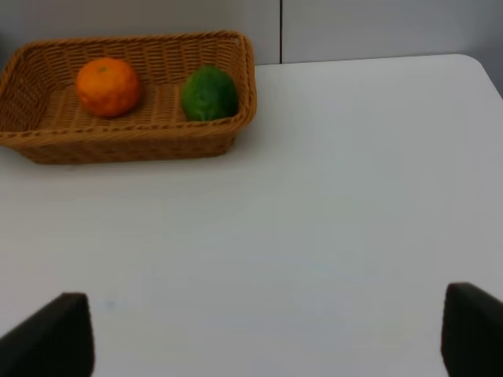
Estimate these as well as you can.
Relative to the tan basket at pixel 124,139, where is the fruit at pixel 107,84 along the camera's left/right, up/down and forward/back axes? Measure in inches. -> left 1.5, up 2.8 and forward 2.8
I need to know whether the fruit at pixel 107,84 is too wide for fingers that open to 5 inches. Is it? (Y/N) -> N
